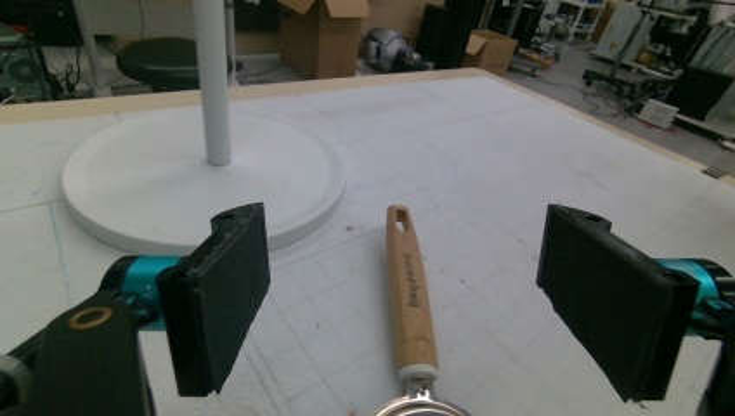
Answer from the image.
the handle how wide
In cm, please. Return JSON. Answer: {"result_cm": 2.1}
